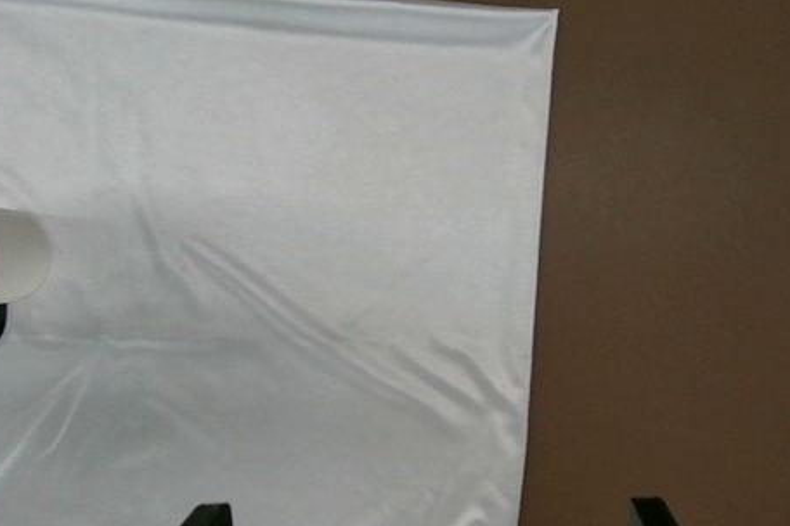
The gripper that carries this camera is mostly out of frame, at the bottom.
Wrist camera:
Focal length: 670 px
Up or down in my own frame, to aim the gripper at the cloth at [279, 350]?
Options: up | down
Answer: down
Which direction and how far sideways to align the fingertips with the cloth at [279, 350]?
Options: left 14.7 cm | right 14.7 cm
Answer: left 14.7 cm
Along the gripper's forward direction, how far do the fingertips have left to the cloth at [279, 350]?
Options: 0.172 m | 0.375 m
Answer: 0.375 m
